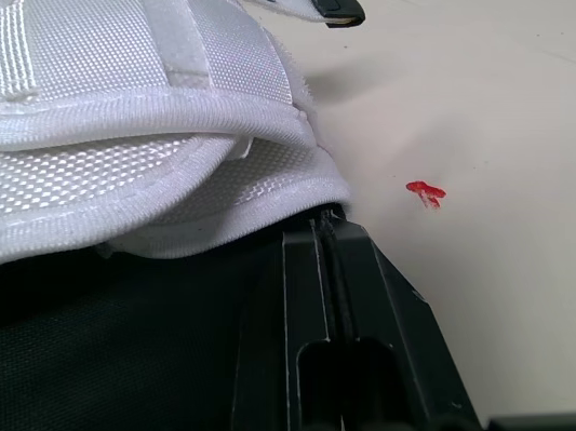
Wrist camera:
point x=161, y=96 observed depth: 71 mm
sensor-to-point x=38, y=9 distance: 81 mm
camera proximity point x=377, y=259 vs point x=417, y=228: point x=377, y=259
line length point x=377, y=259 to point x=38, y=9: 81 mm
